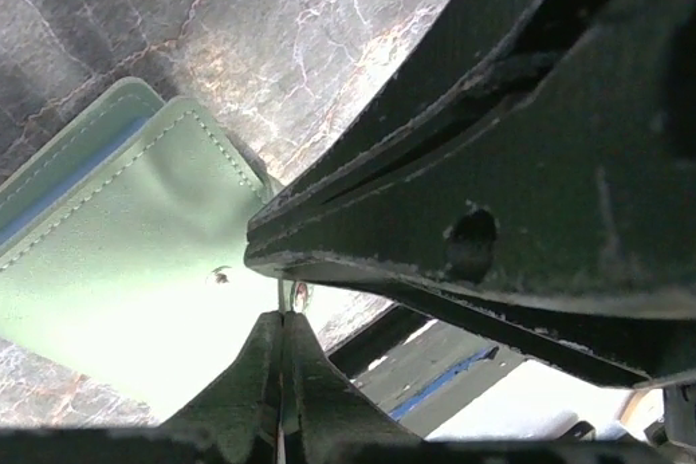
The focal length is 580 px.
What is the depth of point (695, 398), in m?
0.080
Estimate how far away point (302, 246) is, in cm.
10.1
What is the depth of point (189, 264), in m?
0.166
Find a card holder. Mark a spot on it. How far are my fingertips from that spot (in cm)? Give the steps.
Where the fingertips would meet: pixel (283, 325), depth ≈ 14.9 cm
Card holder: pixel (90, 263), depth ≈ 14.8 cm
Forward = object depth − fingertip depth = 14.8 − 14.9 = -0.1 cm
Right of the fingertips ≈ -4.9 cm
Down from the fingertips ≈ -1.6 cm
Total distance = √(forward² + right² + down²) = √((-0.1)² + (-4.9)² + (-1.6)²) = 5.2 cm
